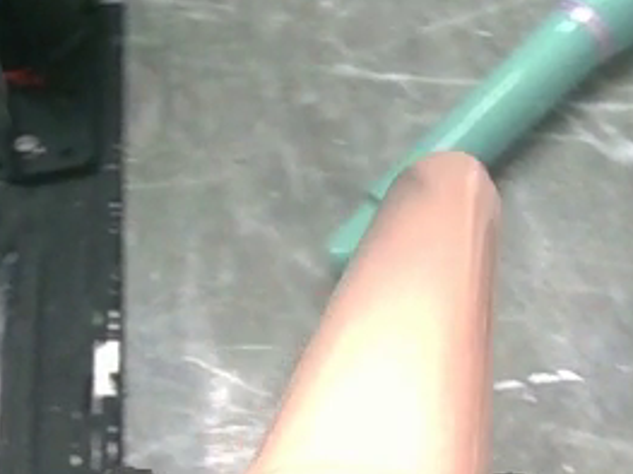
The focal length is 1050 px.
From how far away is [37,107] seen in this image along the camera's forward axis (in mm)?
602

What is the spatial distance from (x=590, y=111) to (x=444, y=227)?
35.0cm

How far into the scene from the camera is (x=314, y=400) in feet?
0.46

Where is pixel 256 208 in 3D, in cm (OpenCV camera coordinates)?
(-3.1, -1.4, 54.9)

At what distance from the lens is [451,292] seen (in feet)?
0.59

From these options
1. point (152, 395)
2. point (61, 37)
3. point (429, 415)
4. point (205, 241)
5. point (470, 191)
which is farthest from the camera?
point (61, 37)

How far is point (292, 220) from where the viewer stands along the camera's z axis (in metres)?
0.54

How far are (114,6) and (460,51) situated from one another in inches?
8.28

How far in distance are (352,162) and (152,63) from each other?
140 mm

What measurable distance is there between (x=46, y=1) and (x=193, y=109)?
0.09 meters

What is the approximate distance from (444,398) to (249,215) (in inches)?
16.14

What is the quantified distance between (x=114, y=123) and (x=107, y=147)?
0.02m

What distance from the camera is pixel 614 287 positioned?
0.48m

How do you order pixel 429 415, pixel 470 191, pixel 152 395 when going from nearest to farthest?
pixel 429 415 < pixel 470 191 < pixel 152 395

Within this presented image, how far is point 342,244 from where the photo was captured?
0.50 meters

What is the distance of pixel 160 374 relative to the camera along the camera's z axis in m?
0.51

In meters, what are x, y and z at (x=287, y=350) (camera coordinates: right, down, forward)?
(-0.014, 0.055, 0.503)

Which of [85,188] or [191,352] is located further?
[85,188]

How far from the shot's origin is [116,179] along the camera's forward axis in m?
0.57

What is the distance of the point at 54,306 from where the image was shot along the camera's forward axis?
541 mm

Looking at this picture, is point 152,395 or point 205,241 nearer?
point 152,395

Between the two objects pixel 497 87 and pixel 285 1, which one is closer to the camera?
pixel 497 87

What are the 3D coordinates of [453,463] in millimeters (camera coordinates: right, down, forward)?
(17, 28, 128)
